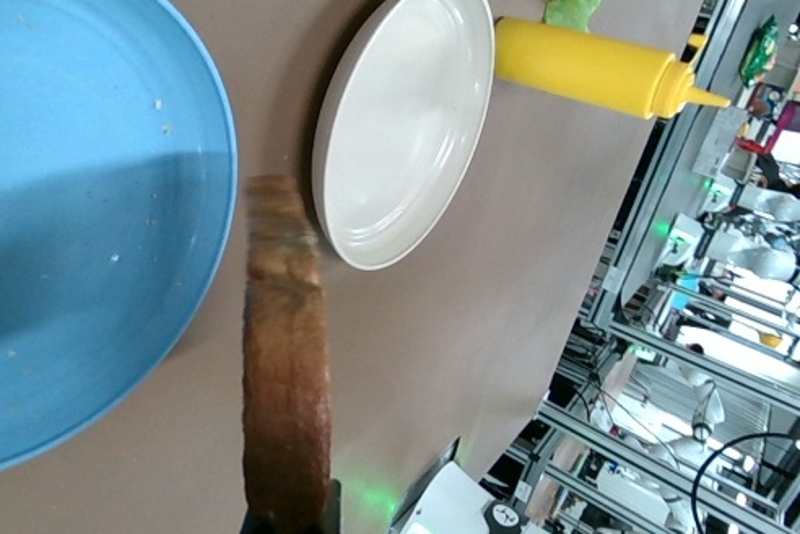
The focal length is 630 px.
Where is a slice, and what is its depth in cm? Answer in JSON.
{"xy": [283, 409], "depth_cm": 12.5}
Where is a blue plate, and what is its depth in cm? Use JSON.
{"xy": [5, 205], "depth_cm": 22.6}
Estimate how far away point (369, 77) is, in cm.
37.9
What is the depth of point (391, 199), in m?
0.462
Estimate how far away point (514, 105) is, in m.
0.595
